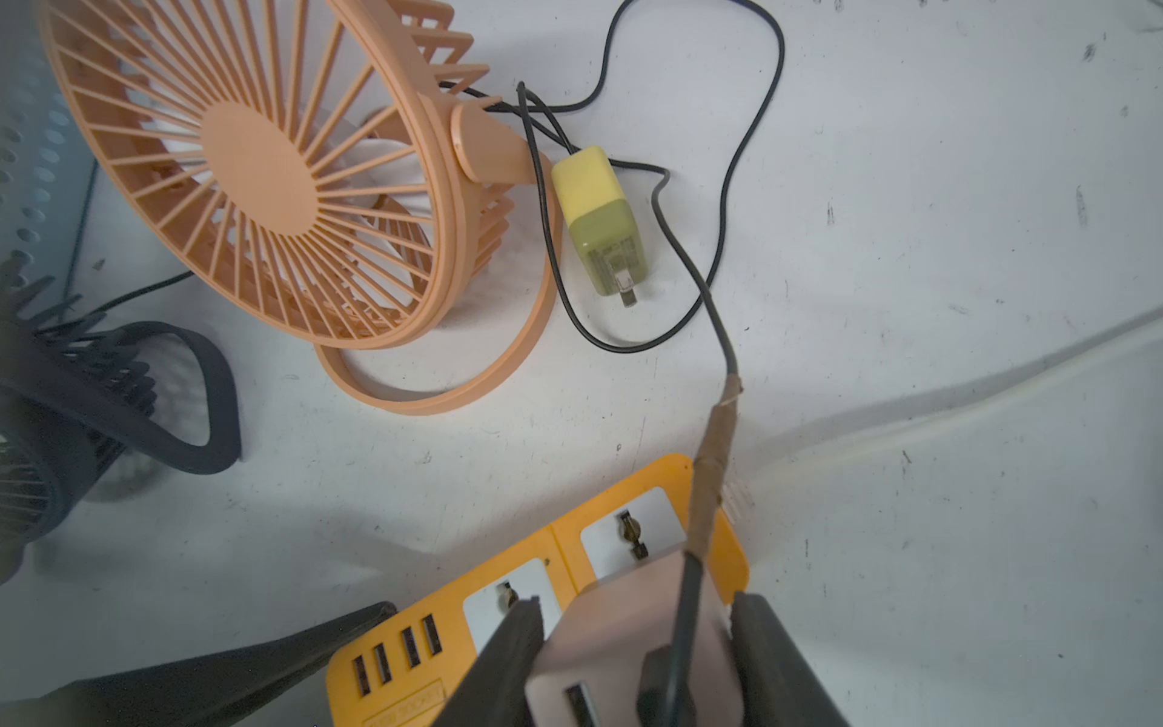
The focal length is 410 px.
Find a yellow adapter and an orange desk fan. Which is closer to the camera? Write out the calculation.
Yellow adapter: at (595, 208), depth ≈ 16.2 cm
Orange desk fan: at (276, 129), depth ≈ 12.6 cm
Compare the depths: 12.6 < 16.2
Answer: orange desk fan
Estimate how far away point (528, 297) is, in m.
0.21
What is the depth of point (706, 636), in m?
0.08
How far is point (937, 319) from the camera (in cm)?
17.2
